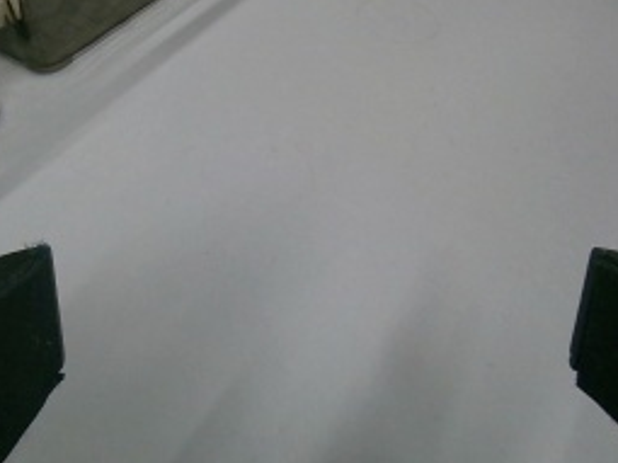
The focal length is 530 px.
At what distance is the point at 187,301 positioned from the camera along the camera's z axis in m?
0.15

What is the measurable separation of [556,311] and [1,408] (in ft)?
0.51

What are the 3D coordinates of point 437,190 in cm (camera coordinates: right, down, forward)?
(4.6, -1.5, 19.4)

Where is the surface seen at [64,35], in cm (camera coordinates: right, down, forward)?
(-9.7, -7.8, 20.1)

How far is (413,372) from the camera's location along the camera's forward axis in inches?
5.97

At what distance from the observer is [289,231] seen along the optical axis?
175 mm

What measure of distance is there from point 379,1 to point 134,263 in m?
0.19

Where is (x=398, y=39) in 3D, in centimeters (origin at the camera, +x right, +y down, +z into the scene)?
(4.1, -8.9, 24.8)

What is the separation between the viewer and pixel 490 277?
0.17m

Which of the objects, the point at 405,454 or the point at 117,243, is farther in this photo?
the point at 117,243

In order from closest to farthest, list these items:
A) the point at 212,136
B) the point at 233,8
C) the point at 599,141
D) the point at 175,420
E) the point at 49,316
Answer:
the point at 49,316, the point at 175,420, the point at 212,136, the point at 599,141, the point at 233,8

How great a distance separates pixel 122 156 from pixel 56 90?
4.7cm

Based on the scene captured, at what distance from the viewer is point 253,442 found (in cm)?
13.4

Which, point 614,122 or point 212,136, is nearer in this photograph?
point 212,136

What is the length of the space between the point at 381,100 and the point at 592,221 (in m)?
0.09

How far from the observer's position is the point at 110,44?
0.22m

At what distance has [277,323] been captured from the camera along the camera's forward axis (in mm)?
155

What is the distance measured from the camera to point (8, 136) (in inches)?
7.29

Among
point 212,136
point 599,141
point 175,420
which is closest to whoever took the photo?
point 175,420

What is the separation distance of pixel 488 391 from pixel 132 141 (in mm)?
145

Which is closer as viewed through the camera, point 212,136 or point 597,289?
point 597,289

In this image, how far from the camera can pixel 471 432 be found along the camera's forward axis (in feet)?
0.47

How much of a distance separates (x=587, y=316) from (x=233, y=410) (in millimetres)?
89
